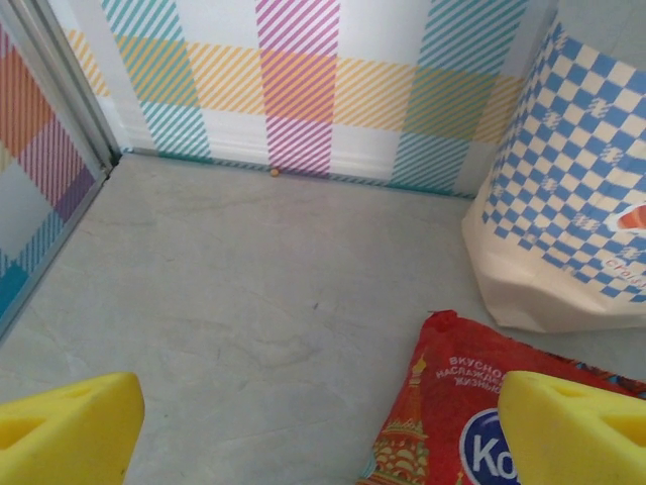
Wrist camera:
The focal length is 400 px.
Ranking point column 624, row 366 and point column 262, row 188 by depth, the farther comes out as point column 262, row 188.
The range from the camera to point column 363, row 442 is 36 cm.
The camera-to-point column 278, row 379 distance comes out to 39 cm.
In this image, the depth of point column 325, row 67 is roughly 45 cm.
